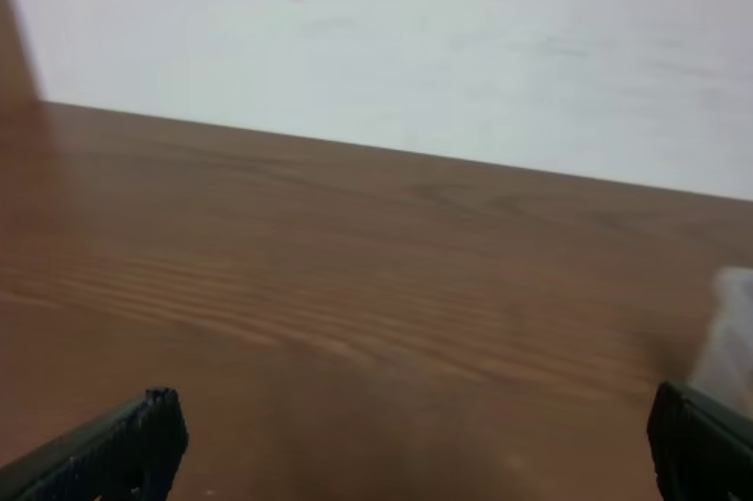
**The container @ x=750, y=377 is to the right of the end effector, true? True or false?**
True

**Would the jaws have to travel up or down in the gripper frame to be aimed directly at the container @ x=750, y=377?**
The gripper should go down.

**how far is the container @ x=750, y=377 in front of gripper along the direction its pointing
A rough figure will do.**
That'd be 11 cm.

